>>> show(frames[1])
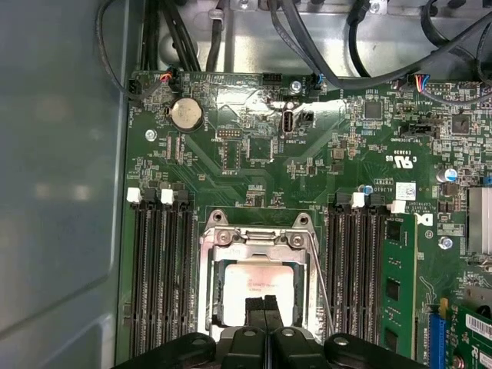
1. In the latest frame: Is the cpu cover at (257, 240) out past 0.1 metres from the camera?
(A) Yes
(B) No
(A)
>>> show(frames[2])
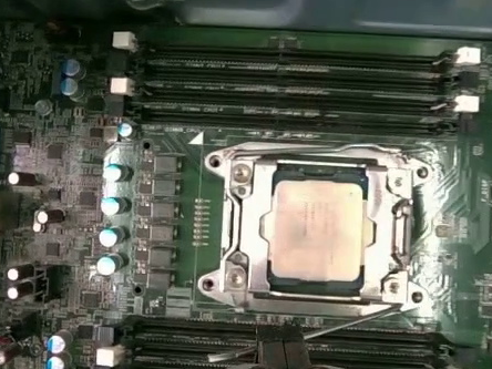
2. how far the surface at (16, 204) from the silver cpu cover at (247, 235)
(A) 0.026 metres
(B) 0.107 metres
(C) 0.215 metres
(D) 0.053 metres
(B)
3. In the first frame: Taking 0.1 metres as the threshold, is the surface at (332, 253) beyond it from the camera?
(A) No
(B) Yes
(B)
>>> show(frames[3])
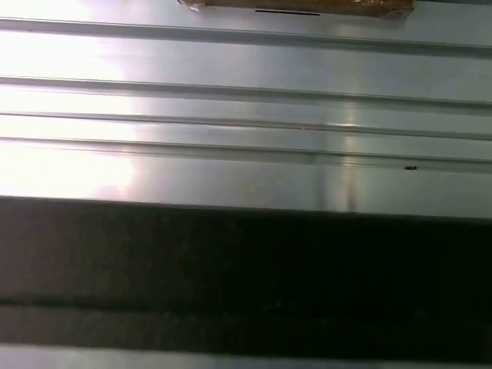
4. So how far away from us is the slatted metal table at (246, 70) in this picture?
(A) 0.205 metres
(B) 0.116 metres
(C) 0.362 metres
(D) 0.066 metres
(A)
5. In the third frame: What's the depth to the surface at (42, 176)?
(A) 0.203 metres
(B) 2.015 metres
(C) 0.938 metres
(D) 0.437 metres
(A)
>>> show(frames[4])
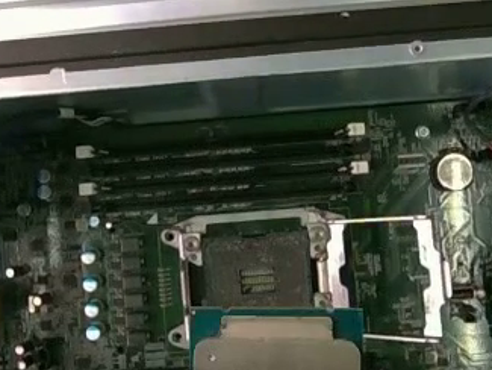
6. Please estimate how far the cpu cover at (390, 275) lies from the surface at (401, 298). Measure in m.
0.014 metres.
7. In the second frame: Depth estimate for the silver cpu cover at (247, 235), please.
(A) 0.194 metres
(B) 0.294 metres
(A)
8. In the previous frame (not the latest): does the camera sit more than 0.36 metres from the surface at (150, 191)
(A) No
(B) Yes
(A)
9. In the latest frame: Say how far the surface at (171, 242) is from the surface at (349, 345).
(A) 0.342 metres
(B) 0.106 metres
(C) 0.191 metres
(C)
